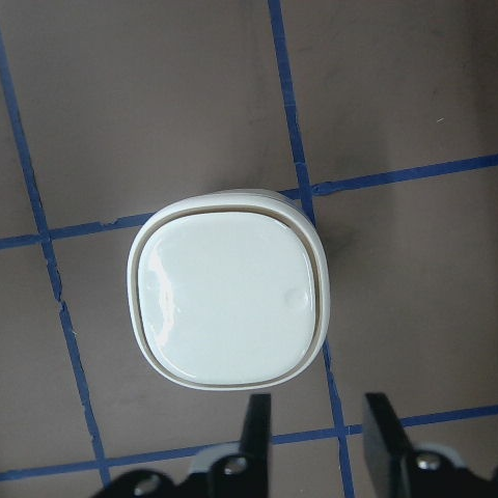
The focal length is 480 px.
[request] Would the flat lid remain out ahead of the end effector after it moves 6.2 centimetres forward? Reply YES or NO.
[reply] YES
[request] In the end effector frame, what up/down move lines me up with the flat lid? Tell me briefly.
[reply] You need 0.7 centimetres up.
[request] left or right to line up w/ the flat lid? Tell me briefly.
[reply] I'd say left.
